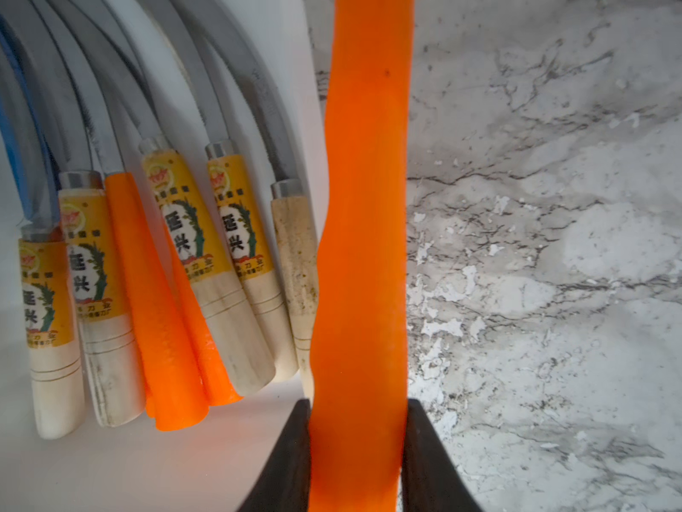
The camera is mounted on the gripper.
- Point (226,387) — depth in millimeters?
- 183 mm.
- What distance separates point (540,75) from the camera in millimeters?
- 152 mm.
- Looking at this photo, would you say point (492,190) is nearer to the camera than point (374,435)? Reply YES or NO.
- NO.
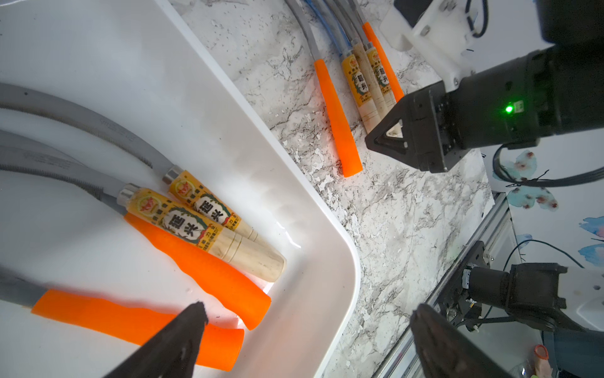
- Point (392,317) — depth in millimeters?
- 334 mm.
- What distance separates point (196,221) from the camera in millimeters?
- 170 mm.
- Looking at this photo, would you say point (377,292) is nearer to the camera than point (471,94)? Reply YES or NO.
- NO.
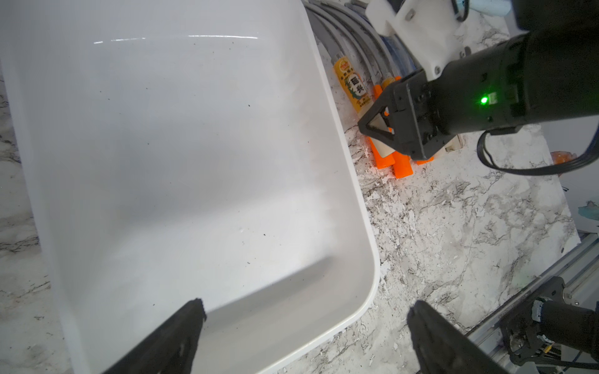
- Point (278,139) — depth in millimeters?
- 273 mm.
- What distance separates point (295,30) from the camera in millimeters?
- 230 mm.
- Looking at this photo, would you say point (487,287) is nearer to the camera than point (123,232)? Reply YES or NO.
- NO.
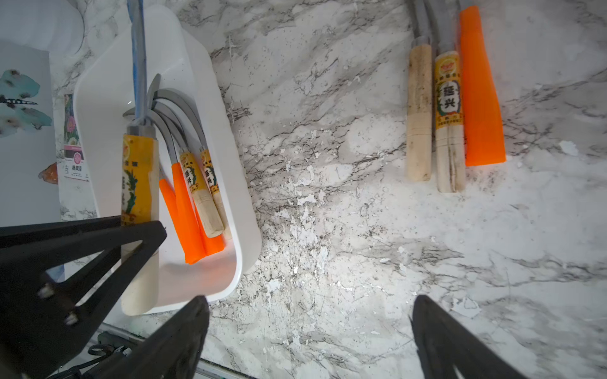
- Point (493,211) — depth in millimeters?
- 214 mm.
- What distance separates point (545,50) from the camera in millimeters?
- 194 mm.
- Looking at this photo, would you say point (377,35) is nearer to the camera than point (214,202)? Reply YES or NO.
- YES.
